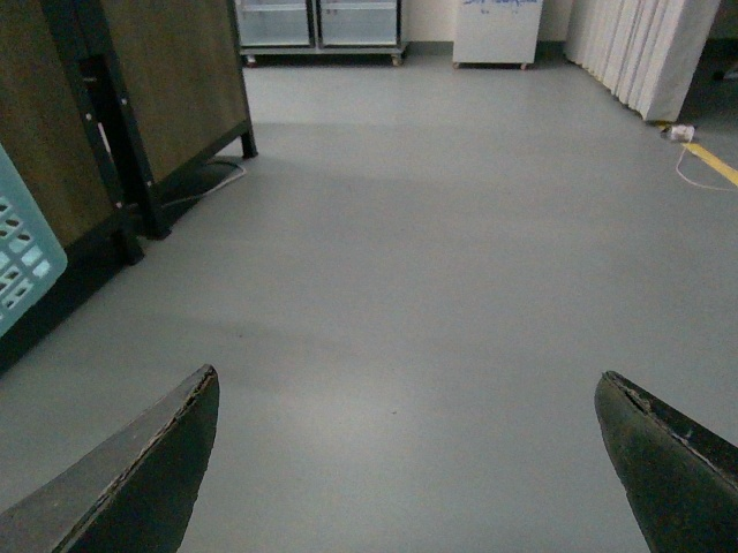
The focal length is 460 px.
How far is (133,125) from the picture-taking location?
110.4 centimetres

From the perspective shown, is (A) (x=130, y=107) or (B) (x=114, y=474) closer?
(B) (x=114, y=474)

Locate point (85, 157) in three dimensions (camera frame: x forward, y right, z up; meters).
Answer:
(0.988, -0.616, 0.272)

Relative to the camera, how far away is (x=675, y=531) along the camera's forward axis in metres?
0.08

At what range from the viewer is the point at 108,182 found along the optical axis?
3.484ft

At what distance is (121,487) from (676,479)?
8.8cm

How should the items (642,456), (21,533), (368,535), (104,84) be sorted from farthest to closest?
(104,84), (368,535), (642,456), (21,533)

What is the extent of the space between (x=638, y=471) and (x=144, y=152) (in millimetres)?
1292

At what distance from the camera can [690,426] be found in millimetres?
78

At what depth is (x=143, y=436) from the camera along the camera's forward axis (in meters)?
0.07

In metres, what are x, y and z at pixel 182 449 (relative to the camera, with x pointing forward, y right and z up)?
(0.081, -0.033, -0.030)

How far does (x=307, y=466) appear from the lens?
67.9 centimetres

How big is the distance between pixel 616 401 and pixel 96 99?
1260mm

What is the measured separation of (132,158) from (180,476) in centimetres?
123.2

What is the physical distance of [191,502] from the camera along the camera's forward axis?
0.286 feet

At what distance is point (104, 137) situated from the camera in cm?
110.1

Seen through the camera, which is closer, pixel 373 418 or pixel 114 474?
pixel 114 474
